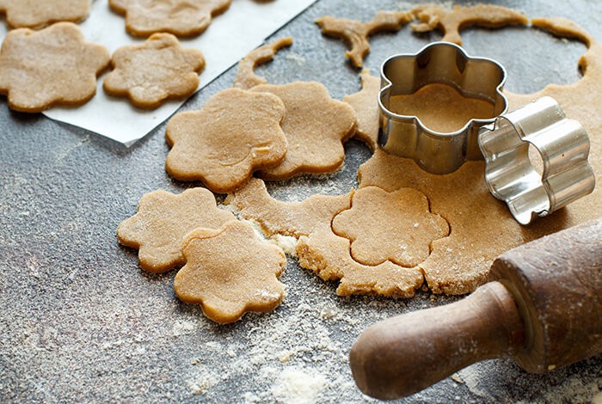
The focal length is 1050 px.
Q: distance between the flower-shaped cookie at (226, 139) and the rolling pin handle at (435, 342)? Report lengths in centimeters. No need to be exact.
20
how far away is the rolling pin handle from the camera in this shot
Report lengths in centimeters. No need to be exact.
46
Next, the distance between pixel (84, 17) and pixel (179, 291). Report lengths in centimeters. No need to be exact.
25
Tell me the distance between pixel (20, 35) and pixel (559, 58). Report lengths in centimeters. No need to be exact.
34
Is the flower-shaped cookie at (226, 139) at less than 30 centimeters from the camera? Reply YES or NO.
NO.
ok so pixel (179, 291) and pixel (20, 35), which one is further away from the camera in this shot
pixel (20, 35)
